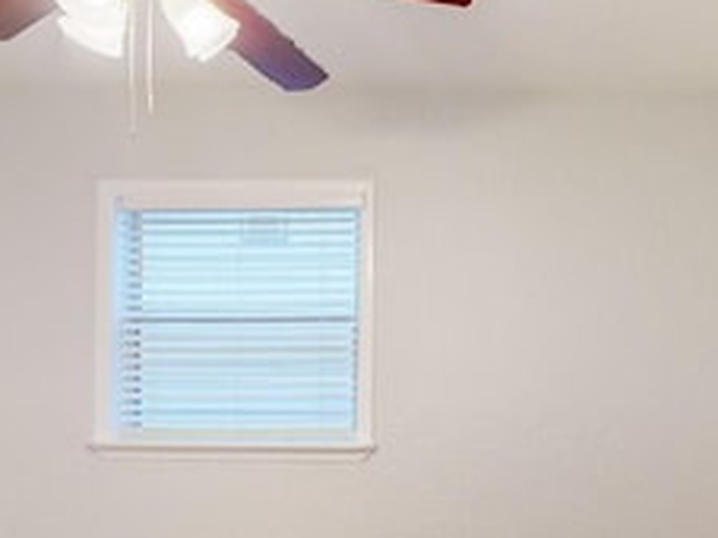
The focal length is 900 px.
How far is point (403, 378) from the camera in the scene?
337cm

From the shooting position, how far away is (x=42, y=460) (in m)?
3.56

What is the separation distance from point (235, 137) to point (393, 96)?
0.62 meters

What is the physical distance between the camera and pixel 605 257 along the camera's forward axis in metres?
3.30

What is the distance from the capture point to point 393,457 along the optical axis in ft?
10.9

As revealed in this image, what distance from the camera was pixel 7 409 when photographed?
11.8 feet

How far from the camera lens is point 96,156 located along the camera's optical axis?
12.1 feet

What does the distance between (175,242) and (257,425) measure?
2.54 ft

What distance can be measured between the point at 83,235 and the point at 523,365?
1720 mm

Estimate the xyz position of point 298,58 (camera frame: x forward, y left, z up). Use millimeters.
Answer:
(2280, 124, 496)

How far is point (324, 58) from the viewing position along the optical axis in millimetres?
3214

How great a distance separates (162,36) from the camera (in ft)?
10.2

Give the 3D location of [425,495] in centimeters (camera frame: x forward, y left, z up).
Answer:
(330, -26, -84)

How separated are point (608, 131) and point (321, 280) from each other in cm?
123

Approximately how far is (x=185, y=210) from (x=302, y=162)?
19.1 inches

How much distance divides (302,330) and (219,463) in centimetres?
58

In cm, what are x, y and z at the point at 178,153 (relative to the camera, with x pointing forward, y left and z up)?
(364, 65, 42)

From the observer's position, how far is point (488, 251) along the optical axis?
3.38 meters
